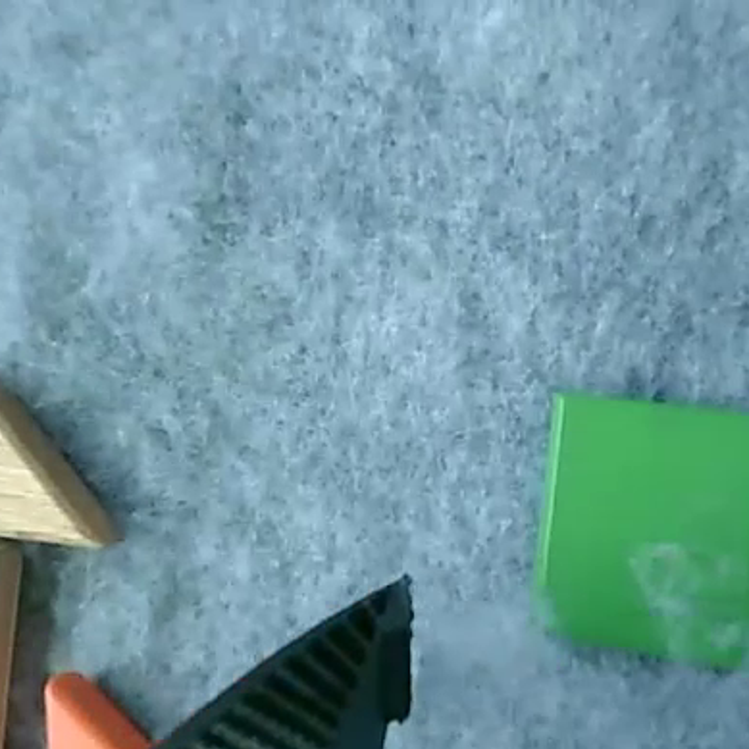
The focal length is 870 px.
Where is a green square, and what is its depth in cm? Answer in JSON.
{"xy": [676, 526], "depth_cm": 11.7}
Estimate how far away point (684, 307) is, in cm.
11.7
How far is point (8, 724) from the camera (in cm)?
14.4
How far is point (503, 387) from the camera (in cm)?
12.3
